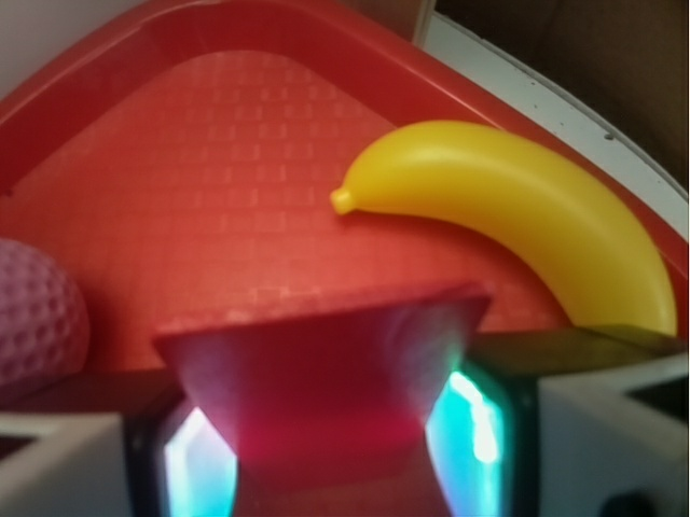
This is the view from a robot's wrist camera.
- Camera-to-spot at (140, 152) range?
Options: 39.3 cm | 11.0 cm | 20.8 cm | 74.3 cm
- 11.0 cm
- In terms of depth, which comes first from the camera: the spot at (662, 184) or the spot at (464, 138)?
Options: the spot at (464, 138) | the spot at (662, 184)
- the spot at (464, 138)
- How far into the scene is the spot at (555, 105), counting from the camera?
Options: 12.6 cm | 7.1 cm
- 12.6 cm
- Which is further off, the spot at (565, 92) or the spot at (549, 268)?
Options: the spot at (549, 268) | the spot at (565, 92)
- the spot at (565, 92)
